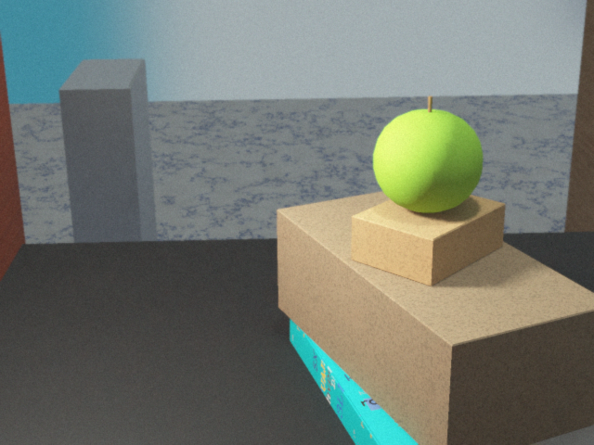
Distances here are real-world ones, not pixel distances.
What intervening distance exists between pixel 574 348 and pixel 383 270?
126 millimetres

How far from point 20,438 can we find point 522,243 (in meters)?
0.512

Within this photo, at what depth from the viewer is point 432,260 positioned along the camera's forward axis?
1.966ft

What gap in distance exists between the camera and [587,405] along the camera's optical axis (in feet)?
1.967

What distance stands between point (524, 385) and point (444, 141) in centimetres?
15.3

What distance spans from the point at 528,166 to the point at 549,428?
3200 millimetres

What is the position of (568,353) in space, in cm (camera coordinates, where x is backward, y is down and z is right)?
(-57.7, 7.7, 15.9)

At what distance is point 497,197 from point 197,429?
284.2 cm

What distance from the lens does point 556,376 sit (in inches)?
22.81

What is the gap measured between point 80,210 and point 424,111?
1.278 metres

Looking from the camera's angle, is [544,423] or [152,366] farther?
[152,366]

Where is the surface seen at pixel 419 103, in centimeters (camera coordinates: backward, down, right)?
(-457.7, -55.3, 57.1)

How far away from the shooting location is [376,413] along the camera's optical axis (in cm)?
62.4

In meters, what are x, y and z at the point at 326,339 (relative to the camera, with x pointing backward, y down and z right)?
(-0.690, 0.082, 0.020)

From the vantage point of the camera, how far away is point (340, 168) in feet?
12.123

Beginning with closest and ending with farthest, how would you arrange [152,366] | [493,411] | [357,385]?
1. [493,411]
2. [357,385]
3. [152,366]

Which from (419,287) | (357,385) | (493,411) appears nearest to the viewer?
(493,411)

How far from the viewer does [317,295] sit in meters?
0.691

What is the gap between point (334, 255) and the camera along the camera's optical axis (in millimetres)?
655

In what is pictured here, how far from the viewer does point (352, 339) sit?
25.64 inches

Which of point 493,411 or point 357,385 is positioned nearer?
point 493,411

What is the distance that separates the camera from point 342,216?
2.359 ft

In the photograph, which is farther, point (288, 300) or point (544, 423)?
point (288, 300)
